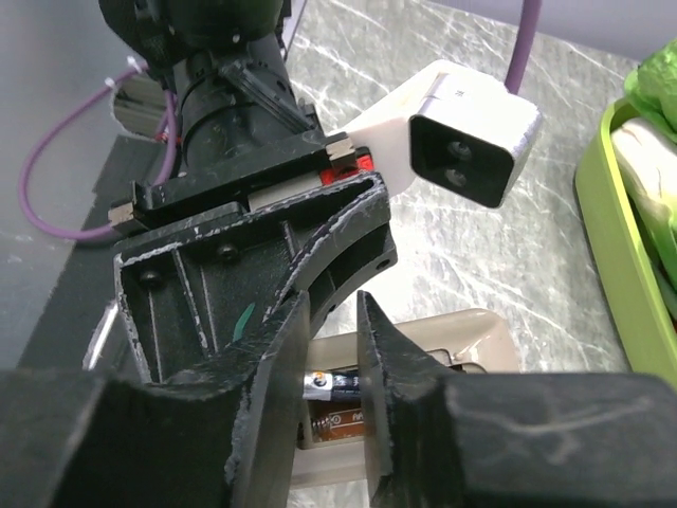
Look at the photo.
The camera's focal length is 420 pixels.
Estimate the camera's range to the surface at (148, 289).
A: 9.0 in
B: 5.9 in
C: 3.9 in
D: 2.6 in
B
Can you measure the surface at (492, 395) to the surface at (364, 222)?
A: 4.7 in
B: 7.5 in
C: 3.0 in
A
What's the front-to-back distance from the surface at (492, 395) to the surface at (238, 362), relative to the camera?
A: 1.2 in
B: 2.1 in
B
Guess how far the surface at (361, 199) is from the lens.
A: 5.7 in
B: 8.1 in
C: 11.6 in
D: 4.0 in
A
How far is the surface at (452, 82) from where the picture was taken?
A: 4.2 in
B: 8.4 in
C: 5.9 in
C
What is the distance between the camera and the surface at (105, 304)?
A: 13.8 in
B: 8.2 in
A
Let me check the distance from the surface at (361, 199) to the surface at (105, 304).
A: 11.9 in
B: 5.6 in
A
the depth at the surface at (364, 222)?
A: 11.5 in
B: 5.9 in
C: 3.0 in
B
